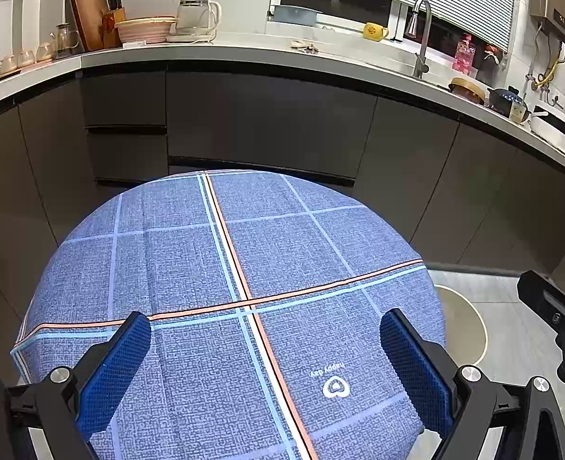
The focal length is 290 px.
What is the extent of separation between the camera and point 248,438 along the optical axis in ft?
0.658

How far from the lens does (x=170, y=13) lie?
1.050m

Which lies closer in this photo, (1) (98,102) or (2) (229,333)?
(2) (229,333)

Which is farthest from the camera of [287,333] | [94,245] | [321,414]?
[94,245]

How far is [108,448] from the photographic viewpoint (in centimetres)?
16.2

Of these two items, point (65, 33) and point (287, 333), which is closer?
point (287, 333)

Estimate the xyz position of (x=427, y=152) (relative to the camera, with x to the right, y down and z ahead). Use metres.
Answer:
(0.525, -0.282, 0.923)

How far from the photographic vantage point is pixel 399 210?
3.572ft

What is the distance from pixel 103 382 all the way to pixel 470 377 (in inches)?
4.40

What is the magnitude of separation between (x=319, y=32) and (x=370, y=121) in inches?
26.94

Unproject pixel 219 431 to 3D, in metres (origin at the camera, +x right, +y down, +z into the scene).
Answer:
(-0.053, 0.175, 0.202)

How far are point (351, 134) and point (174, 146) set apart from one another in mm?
610

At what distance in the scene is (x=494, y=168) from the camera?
933 mm

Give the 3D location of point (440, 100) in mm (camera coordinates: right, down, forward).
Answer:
(535, -436, 795)

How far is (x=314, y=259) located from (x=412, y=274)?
0.153 metres

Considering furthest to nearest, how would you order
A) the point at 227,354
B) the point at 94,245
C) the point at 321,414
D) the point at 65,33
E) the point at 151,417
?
the point at 65,33 > the point at 94,245 > the point at 227,354 > the point at 321,414 > the point at 151,417

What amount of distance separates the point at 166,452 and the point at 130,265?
0.240m

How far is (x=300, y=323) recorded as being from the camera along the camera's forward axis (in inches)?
12.36

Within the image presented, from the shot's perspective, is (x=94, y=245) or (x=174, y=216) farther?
(x=174, y=216)

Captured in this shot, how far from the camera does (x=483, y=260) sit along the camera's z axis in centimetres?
125.1

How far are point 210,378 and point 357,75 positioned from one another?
86.9 cm

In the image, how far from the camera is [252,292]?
33.9 cm

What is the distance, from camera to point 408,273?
401mm
